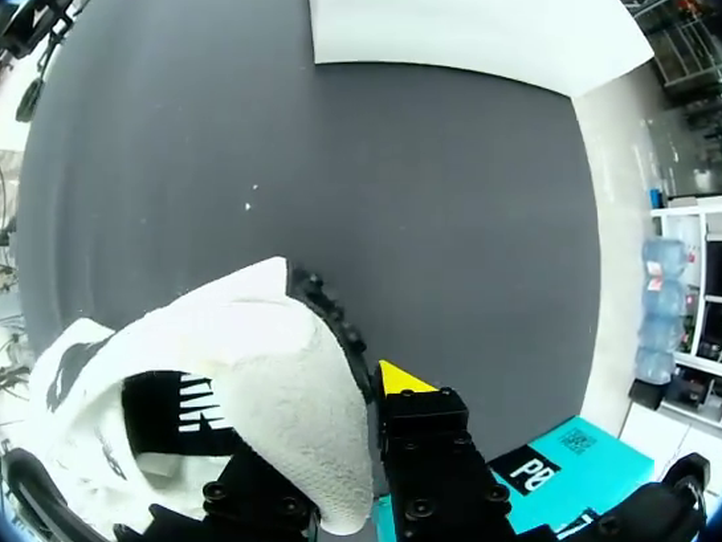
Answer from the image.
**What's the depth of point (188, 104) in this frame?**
6.5 inches.

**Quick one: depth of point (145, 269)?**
6.7 inches.

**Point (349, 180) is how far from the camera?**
7.5 inches.

